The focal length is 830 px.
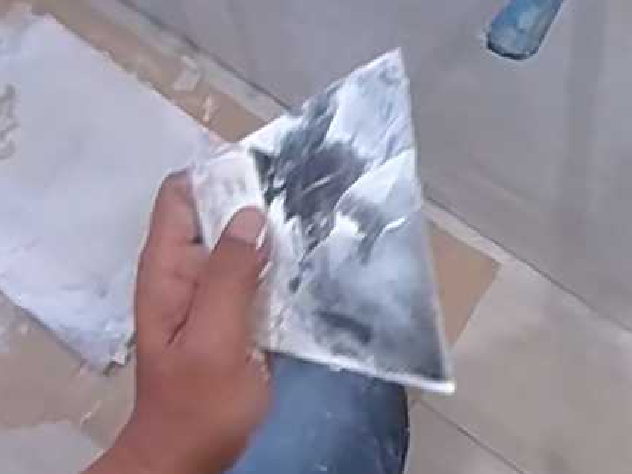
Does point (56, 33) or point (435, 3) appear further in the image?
point (56, 33)

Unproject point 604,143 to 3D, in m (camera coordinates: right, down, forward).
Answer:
(0.223, -0.072, 0.638)

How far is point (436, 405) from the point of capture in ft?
2.923

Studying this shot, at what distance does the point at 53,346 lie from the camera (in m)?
0.934

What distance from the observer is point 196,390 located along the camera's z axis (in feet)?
1.087

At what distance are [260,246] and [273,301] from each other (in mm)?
28

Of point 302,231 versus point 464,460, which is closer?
point 302,231

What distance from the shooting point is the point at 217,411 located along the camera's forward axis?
0.333 meters

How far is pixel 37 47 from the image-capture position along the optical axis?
1022mm

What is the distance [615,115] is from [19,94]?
2.309 feet

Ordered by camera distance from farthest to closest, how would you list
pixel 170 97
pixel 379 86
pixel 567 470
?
pixel 170 97 → pixel 567 470 → pixel 379 86

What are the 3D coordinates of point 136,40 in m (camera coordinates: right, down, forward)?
(-0.227, -0.249, 1.054)

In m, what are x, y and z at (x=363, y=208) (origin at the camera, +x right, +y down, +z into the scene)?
(0.020, -0.012, 0.349)

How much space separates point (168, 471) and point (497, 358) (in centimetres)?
61.4

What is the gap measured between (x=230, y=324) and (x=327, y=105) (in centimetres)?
9.9

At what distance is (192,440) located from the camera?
0.335 meters

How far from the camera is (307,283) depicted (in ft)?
1.184

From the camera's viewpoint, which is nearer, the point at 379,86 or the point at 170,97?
the point at 379,86

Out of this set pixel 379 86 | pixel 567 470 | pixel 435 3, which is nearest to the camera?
pixel 379 86

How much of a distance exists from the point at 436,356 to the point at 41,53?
2.677 feet

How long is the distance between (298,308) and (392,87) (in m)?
0.103

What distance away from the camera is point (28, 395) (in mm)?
927

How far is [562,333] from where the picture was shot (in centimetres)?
89.5
